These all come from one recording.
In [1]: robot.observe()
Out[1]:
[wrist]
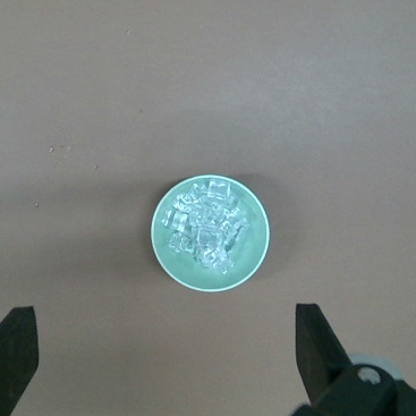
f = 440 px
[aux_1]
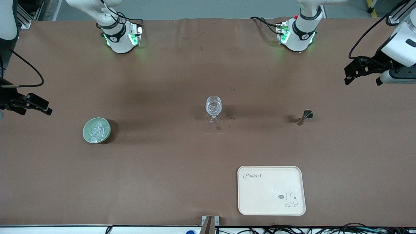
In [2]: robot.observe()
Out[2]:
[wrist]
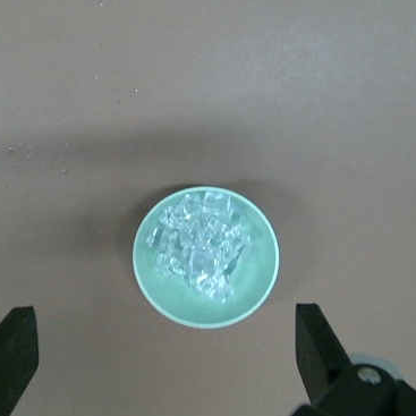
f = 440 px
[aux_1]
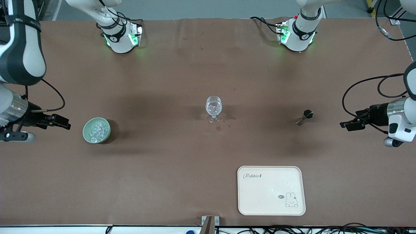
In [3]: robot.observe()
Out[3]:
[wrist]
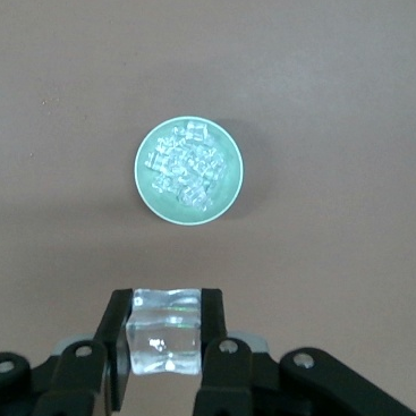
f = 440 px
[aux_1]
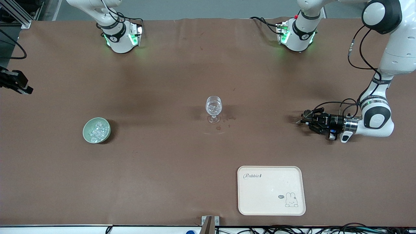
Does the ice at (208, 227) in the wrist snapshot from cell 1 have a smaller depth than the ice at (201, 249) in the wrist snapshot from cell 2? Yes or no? no
